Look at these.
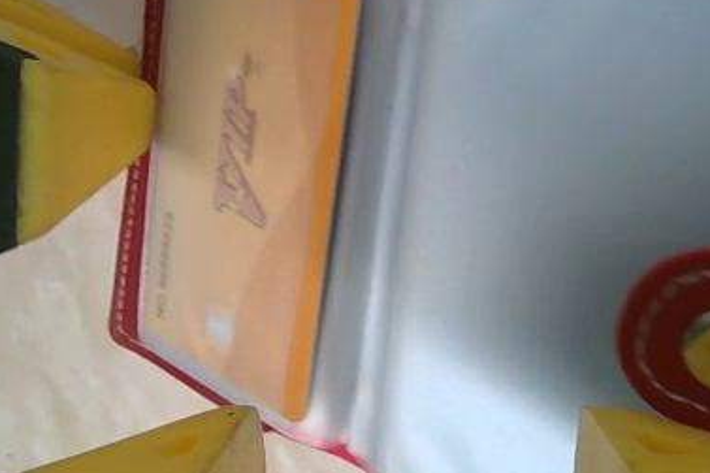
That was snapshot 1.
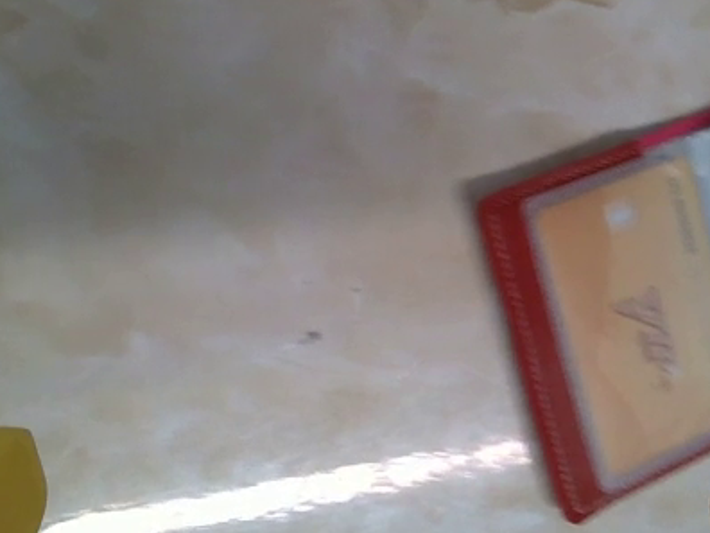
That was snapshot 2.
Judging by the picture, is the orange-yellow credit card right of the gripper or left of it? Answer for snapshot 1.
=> left
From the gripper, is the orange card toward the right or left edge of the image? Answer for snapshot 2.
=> right
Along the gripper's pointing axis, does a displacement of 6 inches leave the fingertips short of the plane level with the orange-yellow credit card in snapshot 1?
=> no
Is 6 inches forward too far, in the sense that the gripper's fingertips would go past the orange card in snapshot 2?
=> yes
